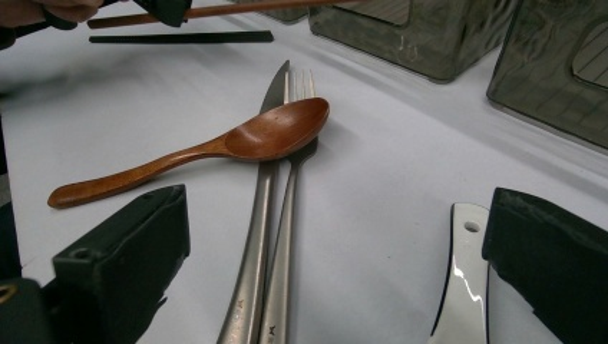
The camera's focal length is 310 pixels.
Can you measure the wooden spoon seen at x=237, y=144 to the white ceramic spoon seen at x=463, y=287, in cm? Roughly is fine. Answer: The distance from the wooden spoon seen at x=237, y=144 to the white ceramic spoon seen at x=463, y=287 is 13 centimetres.
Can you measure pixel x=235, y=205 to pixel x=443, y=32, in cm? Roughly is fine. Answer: The distance from pixel x=235, y=205 to pixel x=443, y=32 is 16 centimetres.
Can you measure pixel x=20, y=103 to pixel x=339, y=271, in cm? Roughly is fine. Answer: The distance from pixel x=20, y=103 to pixel x=339, y=271 is 35 centimetres.
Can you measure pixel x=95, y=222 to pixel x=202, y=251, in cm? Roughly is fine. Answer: The distance from pixel x=95, y=222 to pixel x=202, y=251 is 8 centimetres.
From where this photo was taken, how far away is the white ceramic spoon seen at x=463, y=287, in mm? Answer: Relative to the camera, the white ceramic spoon seen at x=463, y=287 sits at a depth of 114 millimetres.
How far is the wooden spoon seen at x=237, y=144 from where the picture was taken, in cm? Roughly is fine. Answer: The wooden spoon seen at x=237, y=144 sits 18 centimetres from the camera.
